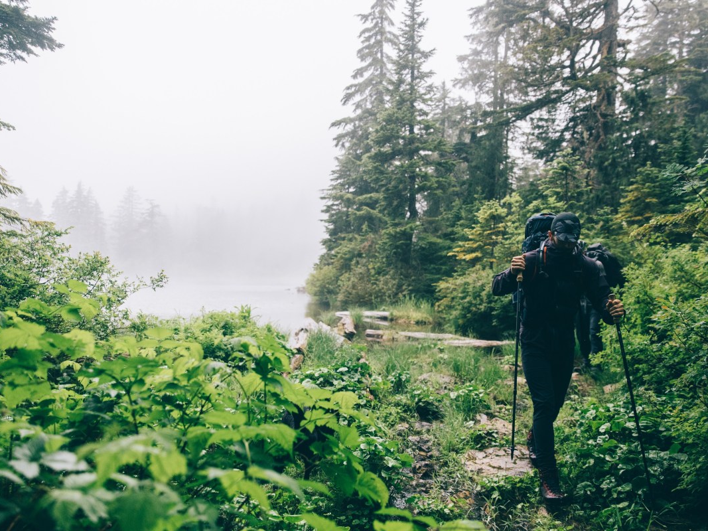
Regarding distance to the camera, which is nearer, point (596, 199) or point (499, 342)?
point (499, 342)

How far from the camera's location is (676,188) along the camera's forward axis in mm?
2493

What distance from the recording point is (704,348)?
2.29 meters

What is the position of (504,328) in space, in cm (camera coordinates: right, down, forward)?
(363, 151, 813)

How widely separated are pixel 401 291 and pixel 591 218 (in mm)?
7116

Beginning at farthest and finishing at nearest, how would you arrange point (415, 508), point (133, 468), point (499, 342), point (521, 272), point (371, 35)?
1. point (371, 35)
2. point (499, 342)
3. point (521, 272)
4. point (415, 508)
5. point (133, 468)

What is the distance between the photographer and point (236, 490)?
841mm

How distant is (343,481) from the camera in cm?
110

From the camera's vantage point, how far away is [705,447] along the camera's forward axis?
2172 millimetres

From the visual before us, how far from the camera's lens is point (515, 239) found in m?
9.16

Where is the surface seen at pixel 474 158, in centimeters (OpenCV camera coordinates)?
(603, -531, 1684)

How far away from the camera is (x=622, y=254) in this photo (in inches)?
273

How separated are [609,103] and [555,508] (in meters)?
13.9

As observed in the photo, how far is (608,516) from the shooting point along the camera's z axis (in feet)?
7.87

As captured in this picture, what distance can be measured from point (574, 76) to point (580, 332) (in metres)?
12.5

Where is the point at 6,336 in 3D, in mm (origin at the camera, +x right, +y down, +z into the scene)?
(-948, 193, 915)

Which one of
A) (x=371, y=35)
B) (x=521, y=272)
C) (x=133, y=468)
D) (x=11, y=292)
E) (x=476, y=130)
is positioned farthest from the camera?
(x=371, y=35)

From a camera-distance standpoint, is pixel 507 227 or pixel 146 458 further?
pixel 507 227

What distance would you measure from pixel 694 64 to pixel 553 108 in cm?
1340

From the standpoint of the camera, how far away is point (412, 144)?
48.5 ft

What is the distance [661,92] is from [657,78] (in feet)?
2.67

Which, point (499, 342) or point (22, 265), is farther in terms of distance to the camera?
point (499, 342)

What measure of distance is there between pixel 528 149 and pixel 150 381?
61.2 feet
